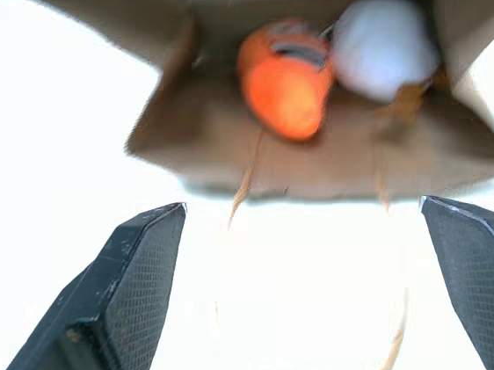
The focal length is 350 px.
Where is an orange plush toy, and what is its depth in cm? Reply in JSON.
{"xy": [285, 69], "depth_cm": 20.0}
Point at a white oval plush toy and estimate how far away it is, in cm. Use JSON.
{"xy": [384, 51], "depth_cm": 20.5}
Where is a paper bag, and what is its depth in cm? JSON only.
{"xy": [185, 17], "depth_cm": 22.3}
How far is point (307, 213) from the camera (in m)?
0.213
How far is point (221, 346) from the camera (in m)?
0.174
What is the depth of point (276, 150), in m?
0.223
